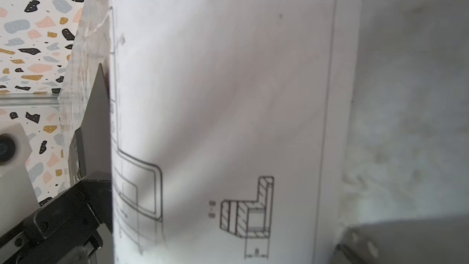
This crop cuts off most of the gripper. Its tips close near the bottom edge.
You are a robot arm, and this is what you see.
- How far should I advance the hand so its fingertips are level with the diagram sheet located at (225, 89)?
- 1.5 centimetres
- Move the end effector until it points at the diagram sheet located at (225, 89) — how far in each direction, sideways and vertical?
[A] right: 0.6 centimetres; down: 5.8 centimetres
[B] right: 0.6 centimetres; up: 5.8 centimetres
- B
